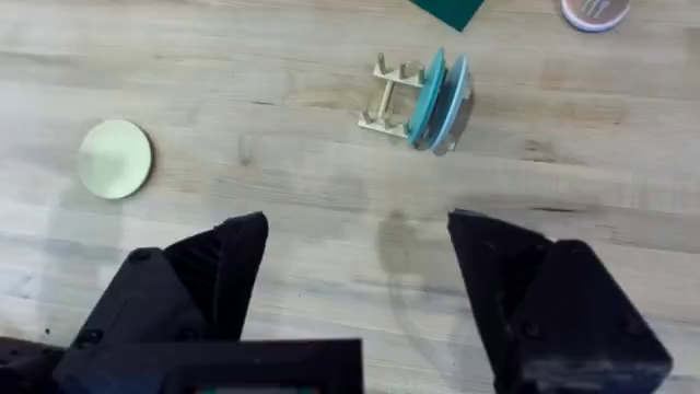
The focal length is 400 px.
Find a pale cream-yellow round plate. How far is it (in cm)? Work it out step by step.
Position in the image: (115, 158)
Edges: (114, 120), (114, 198)
Apparent size = 198 - 120 = 78 px
Real size ≈ 11.4 cm
Depth = focal length × real size / apparent size = 400 × 11.4 / 78 = 58.5 cm
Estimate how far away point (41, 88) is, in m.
0.61
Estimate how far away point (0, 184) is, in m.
0.61
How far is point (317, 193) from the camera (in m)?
0.54
